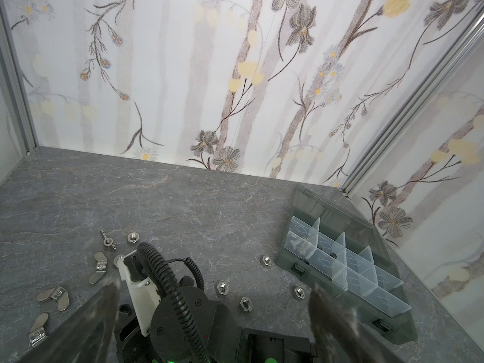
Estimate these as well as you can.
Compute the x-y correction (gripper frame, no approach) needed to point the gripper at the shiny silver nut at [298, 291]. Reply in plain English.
The in-plane displacement from the gripper axis to the shiny silver nut at [298, 291] amounts to 194 mm to the right and 326 mm down.
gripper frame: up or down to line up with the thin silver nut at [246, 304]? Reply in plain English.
In gripper coordinates, pointing straight at the thin silver nut at [246, 304] requires the gripper to move down.
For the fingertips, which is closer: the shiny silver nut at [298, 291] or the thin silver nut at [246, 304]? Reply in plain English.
Considering the shiny silver nut at [298, 291] and the thin silver nut at [246, 304], the one nearest the gripper tips turns out to be the thin silver nut.
